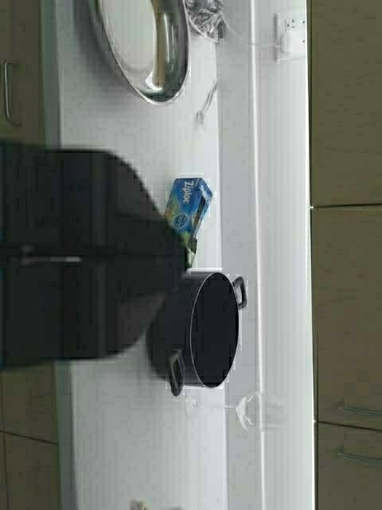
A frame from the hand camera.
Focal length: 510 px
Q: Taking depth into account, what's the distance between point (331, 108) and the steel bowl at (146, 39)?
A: 387 mm
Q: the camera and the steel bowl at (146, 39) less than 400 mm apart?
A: no
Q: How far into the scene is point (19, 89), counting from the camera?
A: 809 mm
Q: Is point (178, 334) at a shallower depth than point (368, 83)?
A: no
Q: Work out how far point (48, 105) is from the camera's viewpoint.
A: 761 mm
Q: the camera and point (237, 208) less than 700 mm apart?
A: no
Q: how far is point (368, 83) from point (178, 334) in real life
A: 522 mm
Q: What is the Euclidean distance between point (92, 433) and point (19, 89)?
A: 562 mm
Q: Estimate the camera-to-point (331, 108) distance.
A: 813 mm
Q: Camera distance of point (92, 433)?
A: 822 mm
